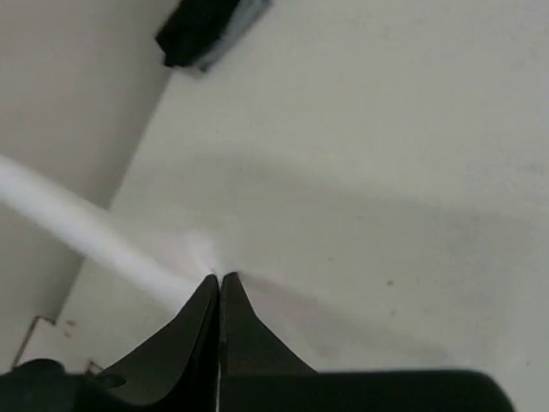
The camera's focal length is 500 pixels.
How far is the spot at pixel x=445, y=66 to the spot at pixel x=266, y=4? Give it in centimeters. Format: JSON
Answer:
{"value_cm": 35.5}
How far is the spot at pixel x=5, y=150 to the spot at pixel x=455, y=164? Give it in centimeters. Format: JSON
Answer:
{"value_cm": 64.7}
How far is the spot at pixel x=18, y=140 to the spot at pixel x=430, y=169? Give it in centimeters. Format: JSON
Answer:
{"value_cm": 62.1}
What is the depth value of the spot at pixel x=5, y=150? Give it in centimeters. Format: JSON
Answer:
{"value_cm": 74.6}
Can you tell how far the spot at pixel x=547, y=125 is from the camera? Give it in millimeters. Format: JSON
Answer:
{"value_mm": 420}
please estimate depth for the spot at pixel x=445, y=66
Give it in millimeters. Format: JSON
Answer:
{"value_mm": 511}
